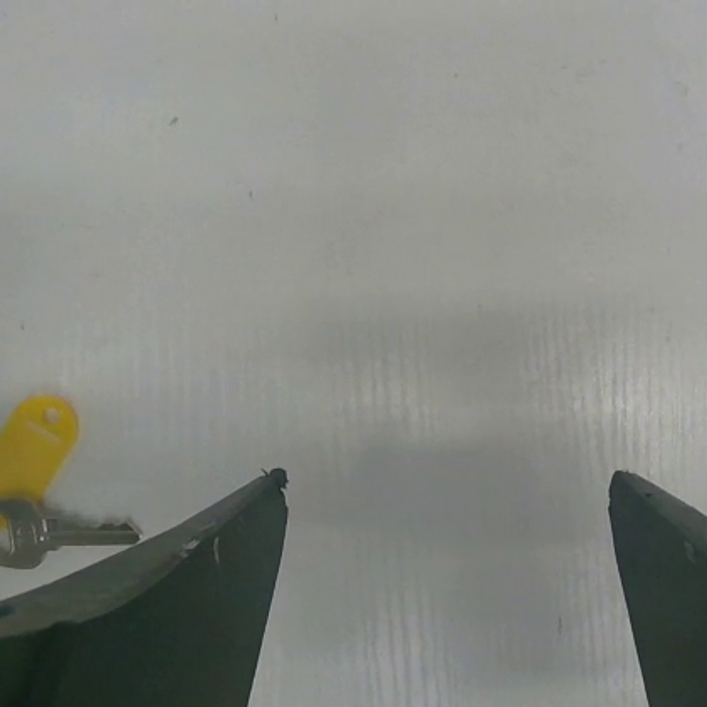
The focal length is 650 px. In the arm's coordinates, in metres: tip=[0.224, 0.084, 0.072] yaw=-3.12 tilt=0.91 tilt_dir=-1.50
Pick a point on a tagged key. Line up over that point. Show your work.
Tagged key: pixel (27, 454)
Where the gripper would land: (457, 465)
Offset right in the picture ≈ -0.146 m
Offset up in the picture ≈ 0.003 m
Picture right, in the arm's axes = (cos(yaw), sin(yaw)) = (cos(-3.12), sin(-3.12)) = (-1.000, -0.022)
Picture up, in the arm's axes = (-sin(yaw), cos(yaw)) = (0.022, -1.000)
Move = offset right · picture right + offset up · picture up = -0.146 · (-1.000, -0.022) + 0.003 · (0.022, -1.000) = (0.146, 0.000) m
Goal = tip + move = (0.224, 0.084) + (0.146, 0.000) = (0.370, 0.084) m
Length of the move = √(0.146² + 0.000²) = 0.146 m
Lined up before moving (within 0.02 m)? 0.146 ≥ 0.02, so no
